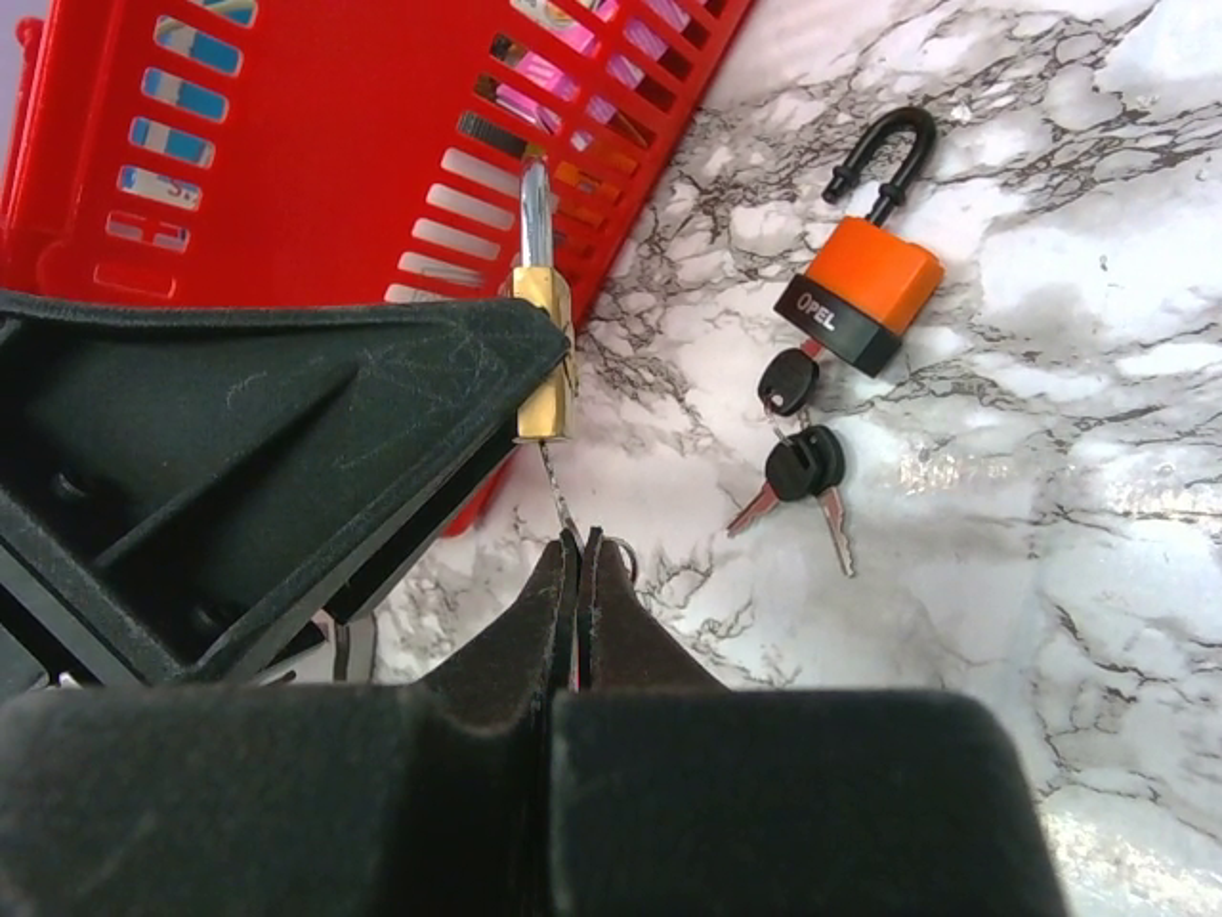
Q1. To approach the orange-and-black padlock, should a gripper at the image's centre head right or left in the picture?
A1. right

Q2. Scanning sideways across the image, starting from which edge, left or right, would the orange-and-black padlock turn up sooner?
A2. right

